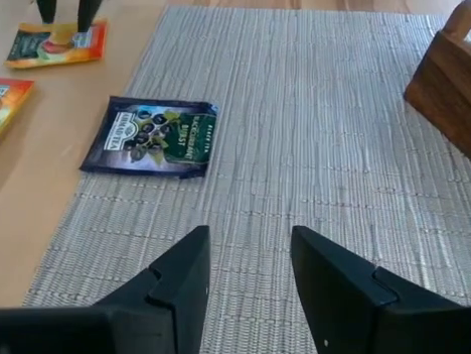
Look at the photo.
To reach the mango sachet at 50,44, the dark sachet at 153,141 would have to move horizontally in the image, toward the left.
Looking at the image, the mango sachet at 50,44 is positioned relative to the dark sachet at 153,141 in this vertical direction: up.
